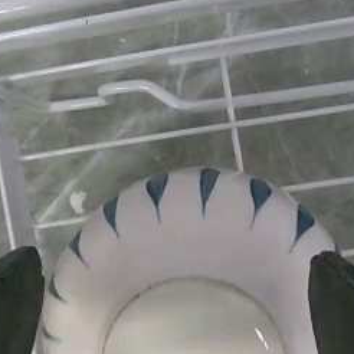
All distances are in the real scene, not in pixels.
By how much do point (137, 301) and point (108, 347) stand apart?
0.051ft

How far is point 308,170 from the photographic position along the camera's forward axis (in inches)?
9.91

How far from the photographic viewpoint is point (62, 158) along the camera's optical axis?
26.4 cm

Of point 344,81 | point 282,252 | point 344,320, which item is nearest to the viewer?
point 344,320

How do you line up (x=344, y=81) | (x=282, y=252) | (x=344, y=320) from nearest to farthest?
1. (x=344, y=320)
2. (x=282, y=252)
3. (x=344, y=81)

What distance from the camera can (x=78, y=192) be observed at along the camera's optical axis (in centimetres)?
26.3

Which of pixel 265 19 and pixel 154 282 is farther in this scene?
pixel 265 19

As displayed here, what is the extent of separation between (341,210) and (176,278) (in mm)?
117

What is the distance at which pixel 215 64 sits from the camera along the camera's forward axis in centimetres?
25.5

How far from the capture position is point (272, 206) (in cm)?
16.3

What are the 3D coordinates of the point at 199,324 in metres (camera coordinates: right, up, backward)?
(0.006, -0.042, -0.159)

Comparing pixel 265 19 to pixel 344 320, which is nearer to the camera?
pixel 344 320

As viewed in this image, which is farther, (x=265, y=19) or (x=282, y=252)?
(x=265, y=19)

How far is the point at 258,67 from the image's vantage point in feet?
0.83

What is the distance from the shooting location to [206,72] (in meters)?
0.26

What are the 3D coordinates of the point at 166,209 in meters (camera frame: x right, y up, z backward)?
(-0.003, -0.009, -0.165)

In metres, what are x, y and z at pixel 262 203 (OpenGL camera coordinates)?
(0.025, -0.008, -0.163)

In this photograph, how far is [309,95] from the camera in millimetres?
251

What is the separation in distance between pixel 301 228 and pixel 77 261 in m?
0.07

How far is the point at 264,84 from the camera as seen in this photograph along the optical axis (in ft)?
0.83

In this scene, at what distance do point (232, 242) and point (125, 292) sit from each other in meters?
0.03

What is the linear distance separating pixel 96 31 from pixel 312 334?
104 millimetres
